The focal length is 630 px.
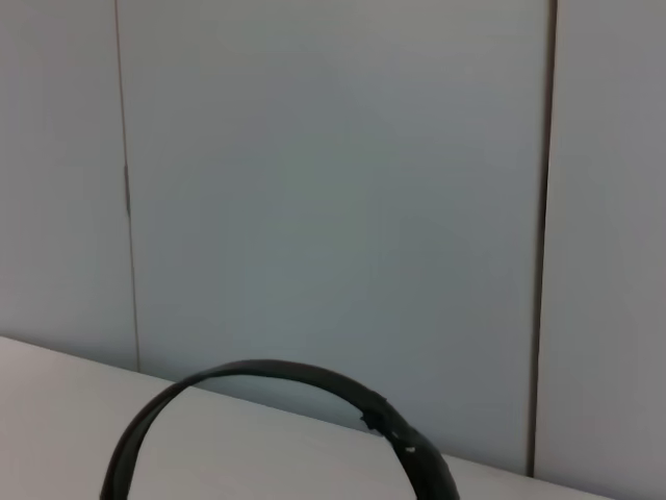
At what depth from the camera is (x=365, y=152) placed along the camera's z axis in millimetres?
468

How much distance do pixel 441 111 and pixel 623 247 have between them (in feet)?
0.48

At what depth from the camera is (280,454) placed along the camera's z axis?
455 mm

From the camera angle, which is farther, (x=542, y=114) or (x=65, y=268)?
(x=65, y=268)

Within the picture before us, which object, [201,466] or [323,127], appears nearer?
[201,466]

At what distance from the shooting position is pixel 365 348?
0.50m

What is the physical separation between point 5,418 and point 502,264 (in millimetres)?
407

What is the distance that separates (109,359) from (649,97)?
544 mm

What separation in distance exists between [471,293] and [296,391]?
18.6 cm

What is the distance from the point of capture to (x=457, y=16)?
41.7cm

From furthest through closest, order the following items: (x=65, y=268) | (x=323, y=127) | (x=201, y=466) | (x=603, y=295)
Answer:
(x=65, y=268) → (x=323, y=127) → (x=201, y=466) → (x=603, y=295)

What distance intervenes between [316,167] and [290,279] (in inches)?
3.85

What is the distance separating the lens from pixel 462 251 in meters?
0.44

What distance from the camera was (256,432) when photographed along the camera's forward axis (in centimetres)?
48.9

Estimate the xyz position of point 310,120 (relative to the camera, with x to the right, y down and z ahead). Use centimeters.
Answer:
(-2.3, -10.2, 48.8)

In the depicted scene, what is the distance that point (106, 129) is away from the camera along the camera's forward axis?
1.977ft

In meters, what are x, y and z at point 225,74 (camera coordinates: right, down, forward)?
(-0.095, -0.146, 0.524)

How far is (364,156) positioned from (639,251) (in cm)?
19.7

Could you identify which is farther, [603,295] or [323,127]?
[323,127]

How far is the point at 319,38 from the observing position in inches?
18.60

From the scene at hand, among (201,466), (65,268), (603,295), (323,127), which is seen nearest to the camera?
(603,295)

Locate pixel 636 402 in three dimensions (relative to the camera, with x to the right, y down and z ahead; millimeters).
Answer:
(185, 94, 397)

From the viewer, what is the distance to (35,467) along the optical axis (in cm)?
43.2
